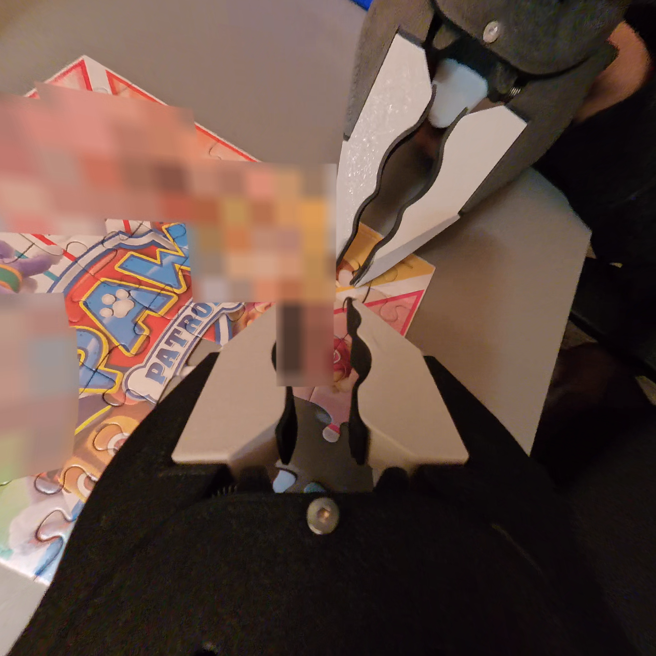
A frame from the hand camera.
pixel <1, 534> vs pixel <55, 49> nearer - Pixel <1, 534>.
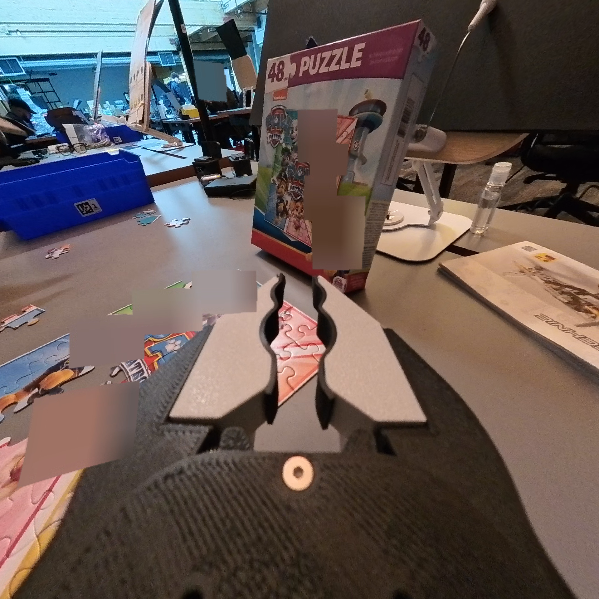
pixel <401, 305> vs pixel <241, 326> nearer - Pixel <241, 326>.
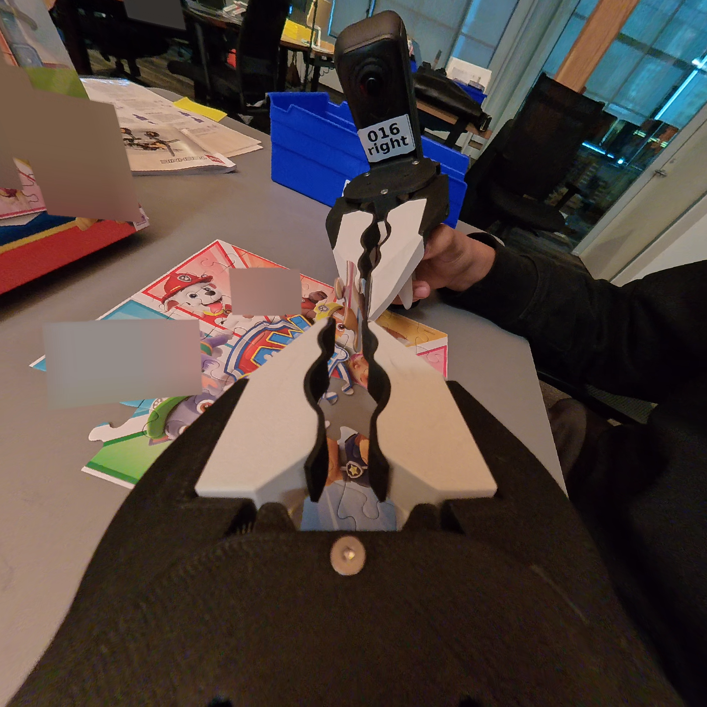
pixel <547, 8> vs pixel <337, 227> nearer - Pixel <337, 227>.
